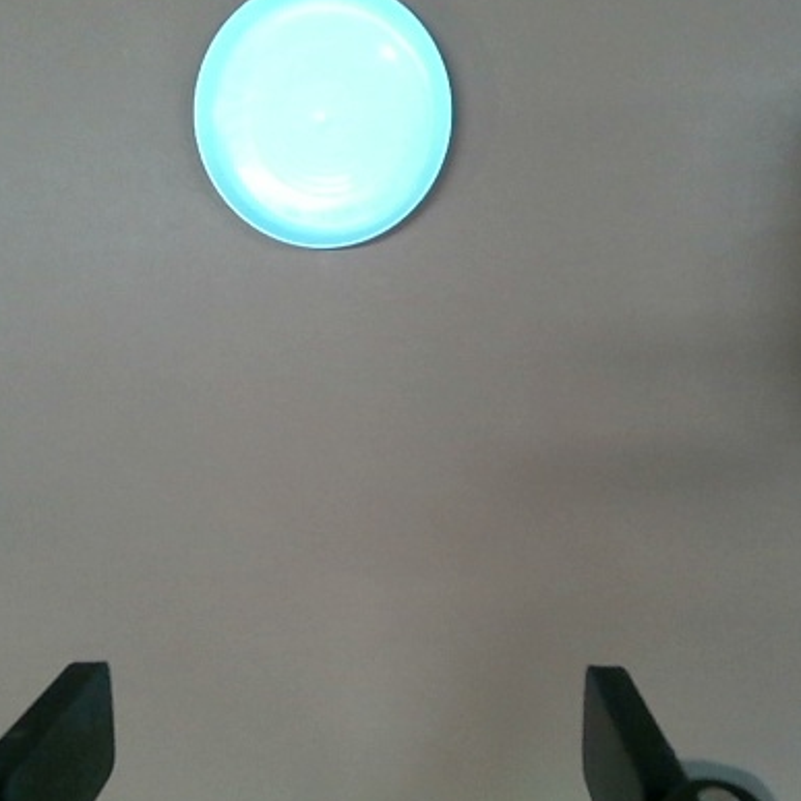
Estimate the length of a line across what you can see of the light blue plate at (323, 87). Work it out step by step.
True span ≈ 18.3 cm
Edges: (195, 111), (450, 111)
Apparent span = 450 - 195 = 255 px
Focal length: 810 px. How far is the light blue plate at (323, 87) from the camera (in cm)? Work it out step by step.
Distance = focal length · true span / apparent span = 810 · 18.3 / 255 = 58.1 cm
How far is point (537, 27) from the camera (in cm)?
56.4
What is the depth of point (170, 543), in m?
0.66
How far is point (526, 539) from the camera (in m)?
0.63
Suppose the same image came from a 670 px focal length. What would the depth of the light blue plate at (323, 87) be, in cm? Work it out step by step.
Distance = focal length · true span / apparent span = 670 · 18.3 / 255 = 48.1 cm
